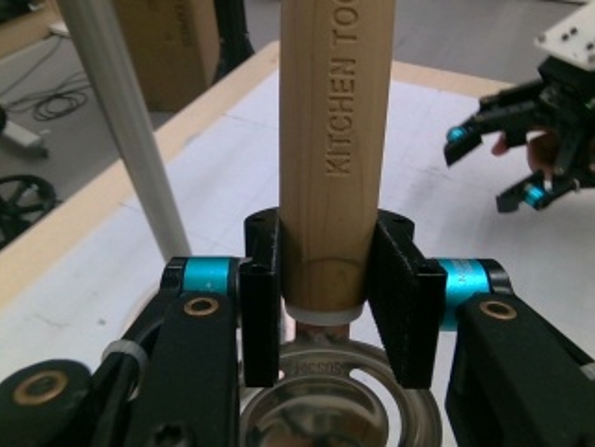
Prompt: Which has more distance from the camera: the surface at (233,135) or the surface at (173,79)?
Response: the surface at (173,79)

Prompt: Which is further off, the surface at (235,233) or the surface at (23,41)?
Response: the surface at (23,41)

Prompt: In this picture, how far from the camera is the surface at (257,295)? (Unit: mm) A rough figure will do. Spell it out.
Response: seventy-seven millimetres

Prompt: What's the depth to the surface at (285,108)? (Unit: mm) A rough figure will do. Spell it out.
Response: eighty-nine millimetres

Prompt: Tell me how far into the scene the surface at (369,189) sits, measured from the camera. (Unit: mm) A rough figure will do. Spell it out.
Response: ninety-three millimetres

